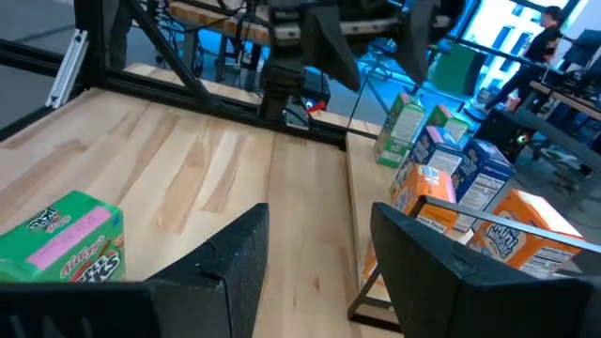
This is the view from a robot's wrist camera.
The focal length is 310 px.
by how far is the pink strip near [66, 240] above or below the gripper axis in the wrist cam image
Looks like 5.7cm down.
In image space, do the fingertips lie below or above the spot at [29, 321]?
In the image, the fingertips are above the spot at [29, 321].
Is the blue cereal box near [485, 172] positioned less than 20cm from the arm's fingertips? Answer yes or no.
No
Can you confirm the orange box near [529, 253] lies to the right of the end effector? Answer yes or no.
Yes
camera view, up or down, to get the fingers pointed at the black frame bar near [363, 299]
Down, toward the black frame bar near [363, 299].
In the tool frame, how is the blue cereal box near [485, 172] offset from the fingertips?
Go 23.9cm right, 9.5cm down and 28.7cm forward.
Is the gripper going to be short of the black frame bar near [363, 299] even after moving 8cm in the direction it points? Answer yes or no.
Yes
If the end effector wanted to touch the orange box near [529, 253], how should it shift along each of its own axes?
It's 22.1cm right, 13.3cm down and 16.0cm forward.
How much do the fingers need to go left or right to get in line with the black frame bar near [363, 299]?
Approximately 5.8cm right.
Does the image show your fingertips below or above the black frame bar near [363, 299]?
The fingertips appear above the black frame bar near [363, 299] in the image.
